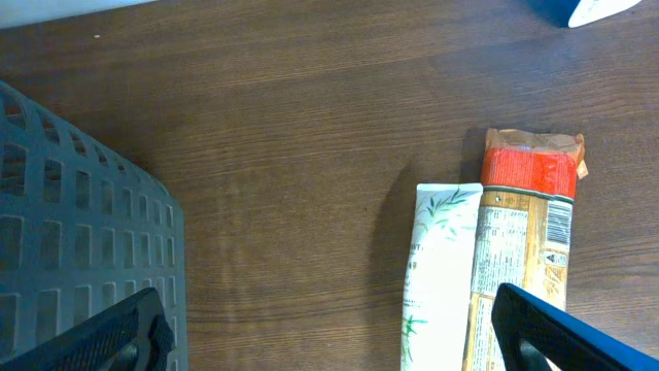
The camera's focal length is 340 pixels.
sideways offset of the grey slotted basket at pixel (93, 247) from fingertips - 6.0 inches to the left.
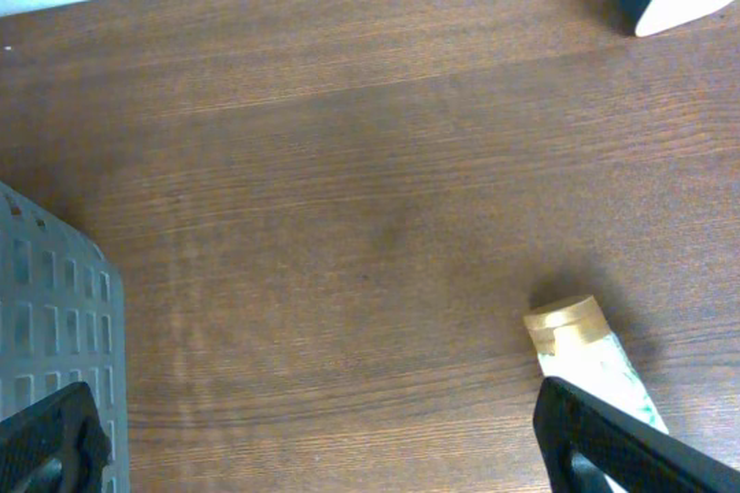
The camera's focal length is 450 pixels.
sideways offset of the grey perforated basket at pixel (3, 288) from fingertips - 6.1 inches to the left.
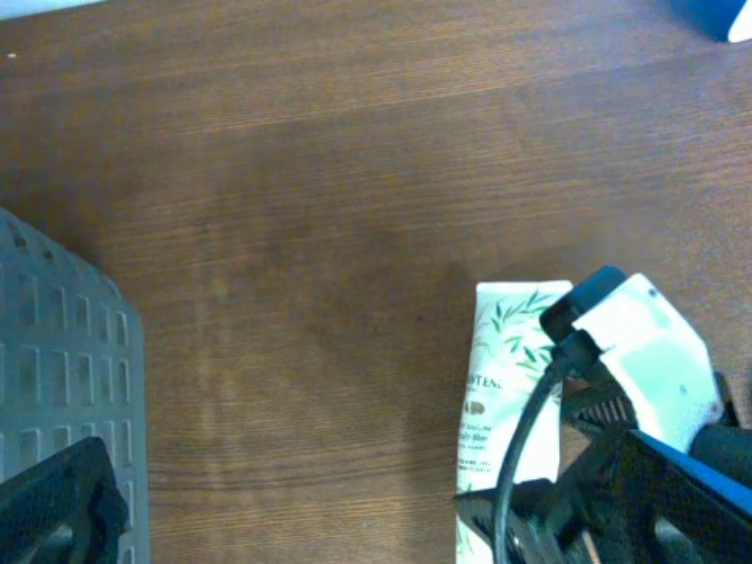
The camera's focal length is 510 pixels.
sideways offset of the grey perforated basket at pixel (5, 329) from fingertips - 6.1 inches to the left.
